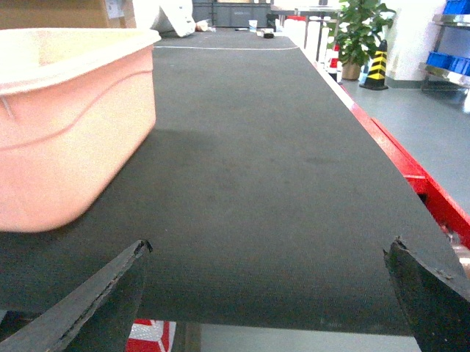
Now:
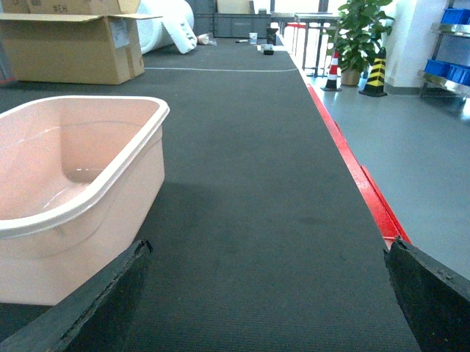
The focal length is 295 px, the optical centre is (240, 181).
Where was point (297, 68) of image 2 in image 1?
[299, 46]
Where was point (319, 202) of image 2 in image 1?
[327, 146]
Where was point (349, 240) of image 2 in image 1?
[364, 178]
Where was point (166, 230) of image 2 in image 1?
[155, 168]
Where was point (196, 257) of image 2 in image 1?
[188, 191]
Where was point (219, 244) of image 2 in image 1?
[215, 180]
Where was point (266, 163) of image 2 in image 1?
[268, 116]
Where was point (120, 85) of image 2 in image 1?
hidden
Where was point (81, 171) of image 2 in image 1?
hidden
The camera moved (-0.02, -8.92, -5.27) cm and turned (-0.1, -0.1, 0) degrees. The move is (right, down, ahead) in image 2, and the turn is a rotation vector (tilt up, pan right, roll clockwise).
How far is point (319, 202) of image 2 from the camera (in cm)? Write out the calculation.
Match in image 1: (327, 146)
Lens distortion: small
Without the rotation = (327, 146) rotated by (0.1, 0.1, 0) degrees = (328, 145)
Disparity in y = 145 - 202 = -57 px
Pixels from centre = 145 - 181 = -36 px
Depth = (focal length × move down - pixels from centre × move ahead) / disparity = (295 × (-8.92) - (-36) × (-5.27)) / (-57) = (-2631.4 - 189.72) / (-57) = -2821.12 / (-57) = 49.5 cm
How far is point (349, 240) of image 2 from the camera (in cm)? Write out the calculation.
Match in image 1: (364, 178)
Lens distortion: small
Without the rotation = (364, 178) rotated by (0.1, 0.1, 0) degrees = (365, 177)
Disparity in y = 177 - 240 = -63 px
Pixels from centre = 177 - 181 = -4 px
Depth = (focal length × move down - pixels from centre × move ahead) / disparity = (295 × (-8.92) - (-4) × (-5.27)) / (-63) = (-2631.4 - 21.08) / (-63) = -2652.48 / (-63) = 42.1 cm
